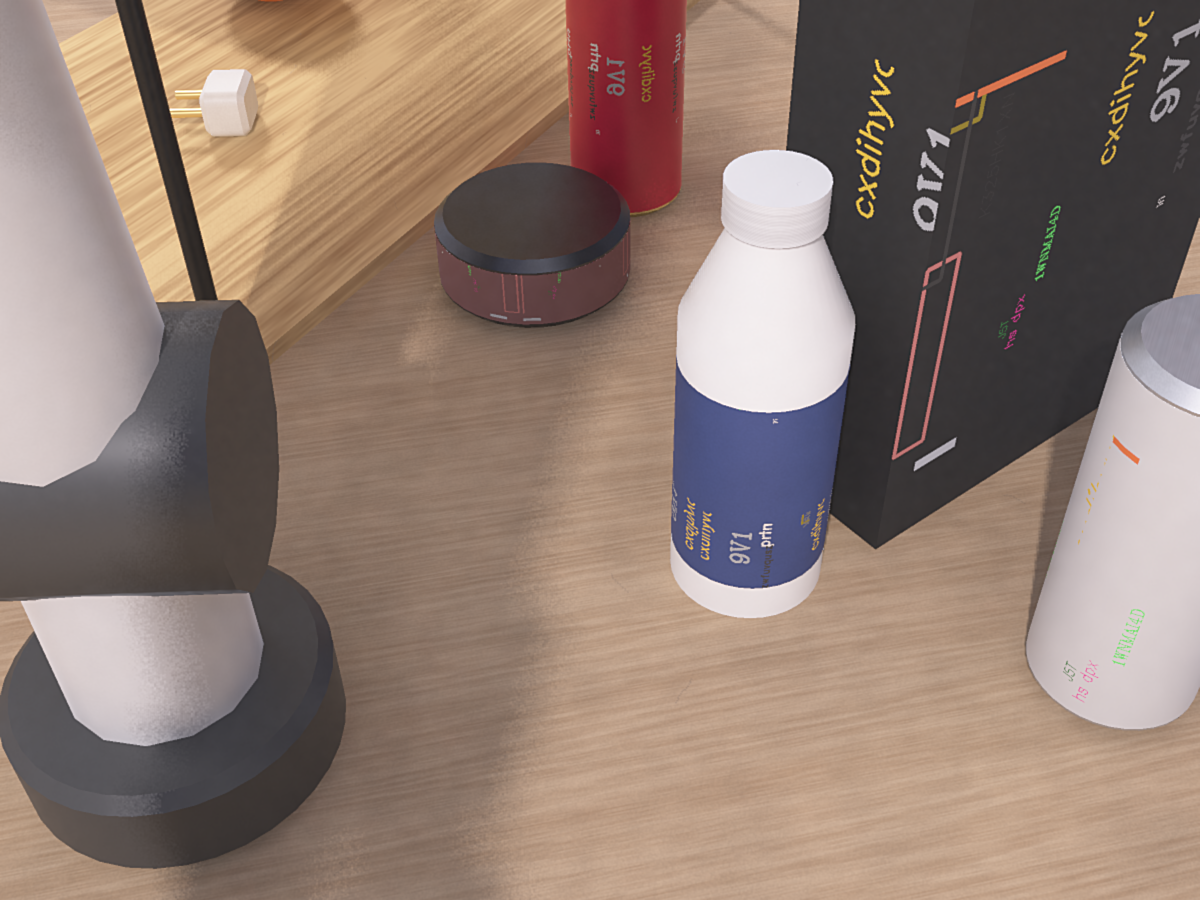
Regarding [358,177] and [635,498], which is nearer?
[635,498]

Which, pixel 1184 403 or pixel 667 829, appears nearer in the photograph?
pixel 1184 403

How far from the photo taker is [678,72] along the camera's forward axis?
1.966 feet

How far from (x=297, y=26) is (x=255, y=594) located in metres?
0.462

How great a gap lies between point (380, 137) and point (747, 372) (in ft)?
1.180

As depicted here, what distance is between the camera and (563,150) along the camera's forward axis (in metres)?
0.686

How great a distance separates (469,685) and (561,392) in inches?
5.87

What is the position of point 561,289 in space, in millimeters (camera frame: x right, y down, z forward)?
(-16, -67, 561)

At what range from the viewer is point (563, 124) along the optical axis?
70.5cm

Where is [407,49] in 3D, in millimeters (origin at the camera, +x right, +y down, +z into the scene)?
(-107, -223, 753)

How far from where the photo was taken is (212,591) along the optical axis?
13.20 inches

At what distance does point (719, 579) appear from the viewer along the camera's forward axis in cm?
44.7

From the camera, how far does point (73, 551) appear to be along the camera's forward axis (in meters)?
0.314

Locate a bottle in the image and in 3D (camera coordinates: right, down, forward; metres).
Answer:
(760, 393), at (0.046, -0.016, 0.390)

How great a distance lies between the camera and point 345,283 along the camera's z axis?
1.933 feet

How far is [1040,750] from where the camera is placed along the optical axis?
1.366 feet

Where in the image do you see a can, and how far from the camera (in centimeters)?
(533, 244), 56.2 centimeters

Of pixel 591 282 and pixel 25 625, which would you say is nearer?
pixel 25 625

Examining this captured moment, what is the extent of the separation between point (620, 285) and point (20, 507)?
0.323 m
